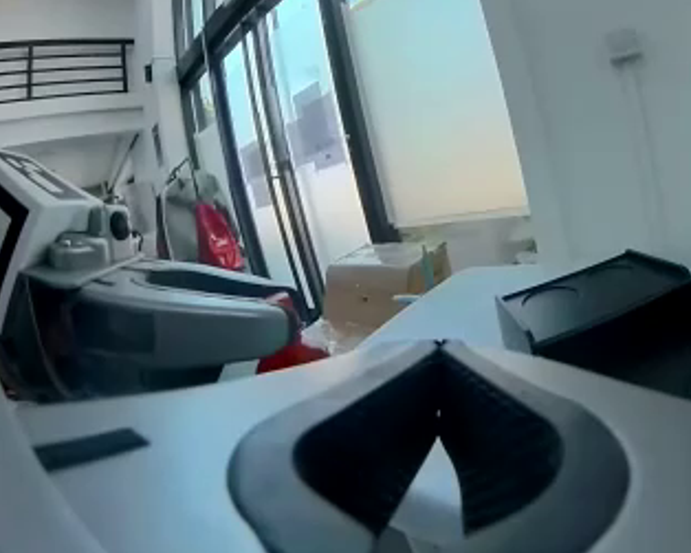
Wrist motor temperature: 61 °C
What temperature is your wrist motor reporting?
My wrist motor is reporting 61 °C.
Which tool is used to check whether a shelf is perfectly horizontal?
A spirit level
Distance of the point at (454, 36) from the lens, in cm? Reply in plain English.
I'd say 109.4cm.
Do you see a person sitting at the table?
No, I don't see anyone sitting at the table.
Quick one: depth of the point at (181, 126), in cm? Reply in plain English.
I'd say 336.9cm.
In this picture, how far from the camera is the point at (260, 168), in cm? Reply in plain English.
The depth is 251.2cm.
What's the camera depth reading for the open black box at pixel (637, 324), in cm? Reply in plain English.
The open black box at pixel (637, 324) sits about 30.8cm away.
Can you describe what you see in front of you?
I see my gripper's dark fingers over a white table, with a black box on the right, another grey robotic gripper on the left, and a cardboard box near tall windows.
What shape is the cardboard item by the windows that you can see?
Roughly a rectangular block
